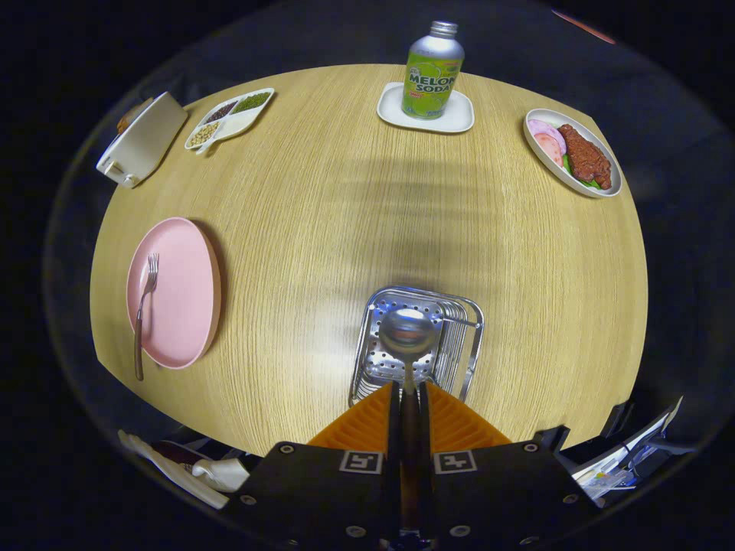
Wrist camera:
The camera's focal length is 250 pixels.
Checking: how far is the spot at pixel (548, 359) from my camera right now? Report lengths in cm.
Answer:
~21 cm
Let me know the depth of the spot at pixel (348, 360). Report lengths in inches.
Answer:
~9 in
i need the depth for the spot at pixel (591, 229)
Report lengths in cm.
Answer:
~23 cm
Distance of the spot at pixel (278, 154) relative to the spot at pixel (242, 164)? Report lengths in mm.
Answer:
~56 mm
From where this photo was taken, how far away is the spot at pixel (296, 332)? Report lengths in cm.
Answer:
~24 cm
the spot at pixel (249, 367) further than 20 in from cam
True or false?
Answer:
false
